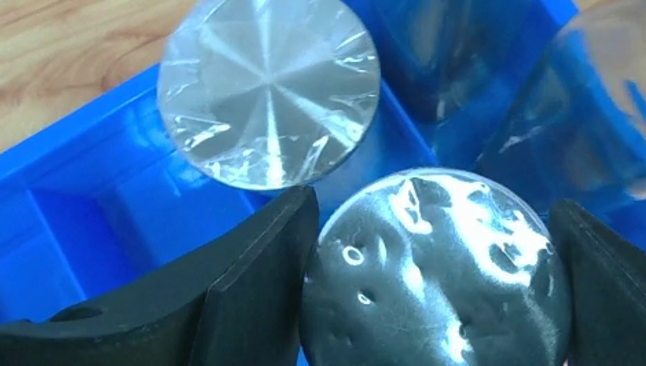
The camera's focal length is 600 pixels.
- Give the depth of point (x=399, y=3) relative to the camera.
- approx. 20.5 centimeters
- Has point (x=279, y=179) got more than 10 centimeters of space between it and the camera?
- yes
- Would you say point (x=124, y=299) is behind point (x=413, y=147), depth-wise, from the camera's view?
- no
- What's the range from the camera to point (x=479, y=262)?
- approx. 10.7 centimeters
